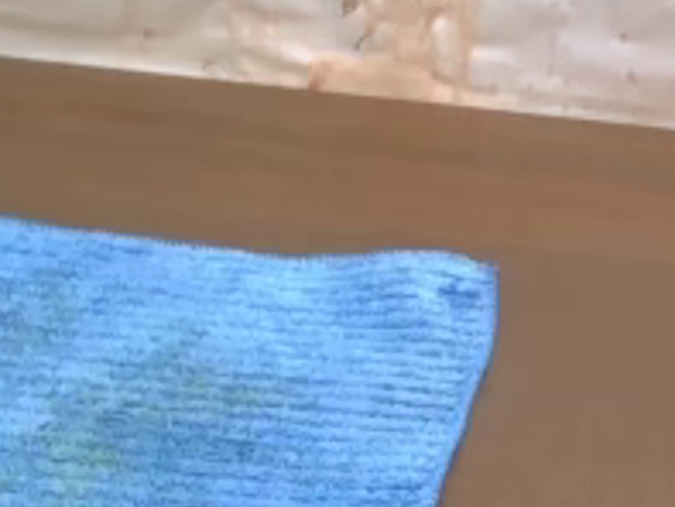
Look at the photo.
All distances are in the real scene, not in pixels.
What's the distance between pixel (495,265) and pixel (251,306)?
It comes to 102mm.
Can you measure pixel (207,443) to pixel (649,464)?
Best guess: 144mm.
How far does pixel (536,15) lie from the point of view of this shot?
Somewhere near 586mm.
